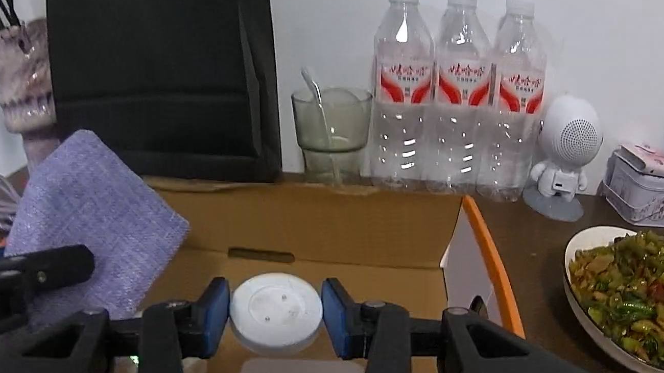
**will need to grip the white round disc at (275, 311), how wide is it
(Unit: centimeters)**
2.9

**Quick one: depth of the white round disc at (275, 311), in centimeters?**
11.4

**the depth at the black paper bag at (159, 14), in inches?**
12.9

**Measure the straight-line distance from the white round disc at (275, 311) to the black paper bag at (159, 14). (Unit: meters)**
0.322

